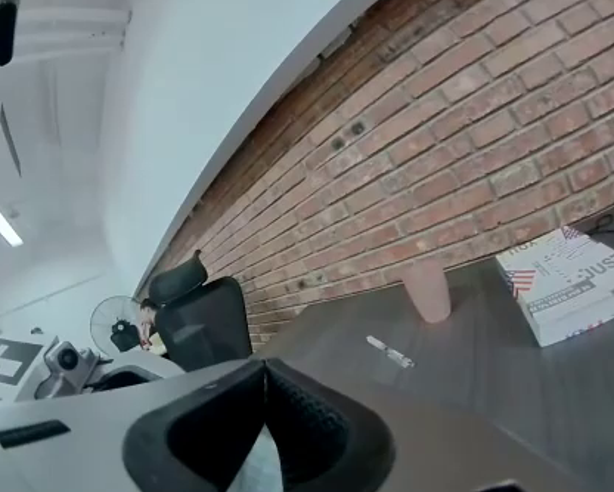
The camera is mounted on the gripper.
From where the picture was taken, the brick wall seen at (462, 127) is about 18 inches away.
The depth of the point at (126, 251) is 88 inches.
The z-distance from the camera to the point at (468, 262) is 21 inches.
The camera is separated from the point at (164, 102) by 32 inches.
